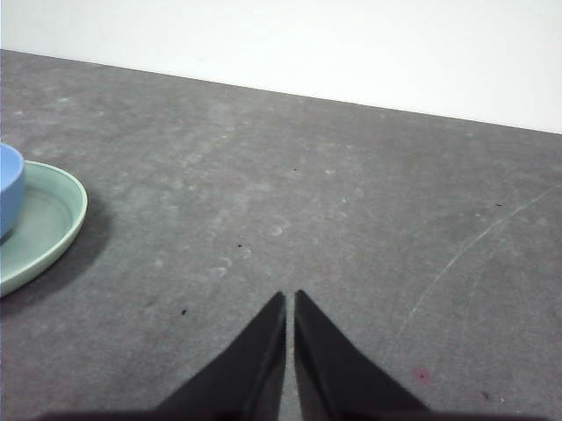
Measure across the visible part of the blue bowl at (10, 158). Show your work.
Real span ≈ 6.4 cm
Edge pixels: (12, 147), (12, 227)
Apparent span = 227 − 147 = 80 px
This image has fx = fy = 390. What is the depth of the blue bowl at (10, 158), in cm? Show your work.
Distance from the camera = focal length × real span ÷ apparent span = 390 × 6.4 ÷ 80 = 31.2 cm
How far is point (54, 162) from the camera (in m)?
0.426
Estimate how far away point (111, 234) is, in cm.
32.8
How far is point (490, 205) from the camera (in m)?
0.434
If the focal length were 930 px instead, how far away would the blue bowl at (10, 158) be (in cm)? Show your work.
Distance from the camera = focal length × real span ÷ apparent span = 930 × 6.4 ÷ 80 = 74.4 cm
